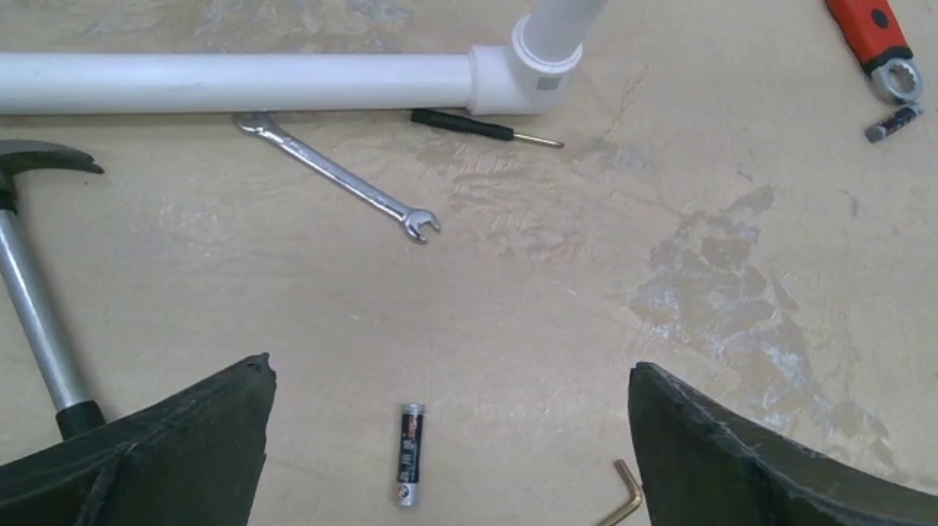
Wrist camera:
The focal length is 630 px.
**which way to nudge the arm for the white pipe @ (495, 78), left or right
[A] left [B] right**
[B] right

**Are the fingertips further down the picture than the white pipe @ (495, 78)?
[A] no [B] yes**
[B] yes

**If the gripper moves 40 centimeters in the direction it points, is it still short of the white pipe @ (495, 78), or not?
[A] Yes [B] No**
[B] No

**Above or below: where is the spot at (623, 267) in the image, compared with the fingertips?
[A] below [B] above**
[B] above

